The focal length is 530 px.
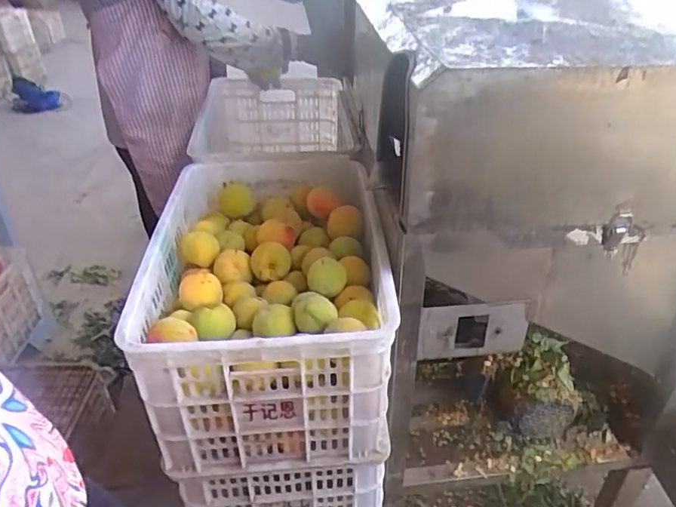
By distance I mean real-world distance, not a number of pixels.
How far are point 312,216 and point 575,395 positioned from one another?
2.126 ft

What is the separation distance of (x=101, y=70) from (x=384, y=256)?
826mm

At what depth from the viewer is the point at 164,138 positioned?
123.4cm

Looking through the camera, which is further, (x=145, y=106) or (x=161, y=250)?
(x=145, y=106)

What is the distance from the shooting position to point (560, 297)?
2.991ft

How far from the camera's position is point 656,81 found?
0.662 meters

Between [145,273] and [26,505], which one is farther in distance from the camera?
[145,273]

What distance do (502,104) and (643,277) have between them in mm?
445

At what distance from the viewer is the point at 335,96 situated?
1.458 m

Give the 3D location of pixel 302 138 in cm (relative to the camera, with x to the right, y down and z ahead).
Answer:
(-9.9, -33.1, 152.0)

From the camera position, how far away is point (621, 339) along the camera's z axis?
95.1 centimetres

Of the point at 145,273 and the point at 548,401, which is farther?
the point at 548,401

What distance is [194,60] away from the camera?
113.4cm

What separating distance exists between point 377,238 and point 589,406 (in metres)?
0.714

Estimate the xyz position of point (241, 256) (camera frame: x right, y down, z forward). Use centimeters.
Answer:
(-16.2, 0.5, 89.8)

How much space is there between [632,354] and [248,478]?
731 millimetres

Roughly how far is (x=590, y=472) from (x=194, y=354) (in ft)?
4.412

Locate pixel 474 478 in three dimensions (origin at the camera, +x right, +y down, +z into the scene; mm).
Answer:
(282, 466, 1070)

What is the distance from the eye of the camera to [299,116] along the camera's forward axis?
1544mm

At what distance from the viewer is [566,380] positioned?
42.17 inches

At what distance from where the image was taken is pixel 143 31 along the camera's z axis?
113.8 cm

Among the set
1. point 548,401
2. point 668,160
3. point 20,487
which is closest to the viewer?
point 20,487

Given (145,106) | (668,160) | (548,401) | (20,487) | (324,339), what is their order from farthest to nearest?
1. (145,106)
2. (548,401)
3. (668,160)
4. (324,339)
5. (20,487)
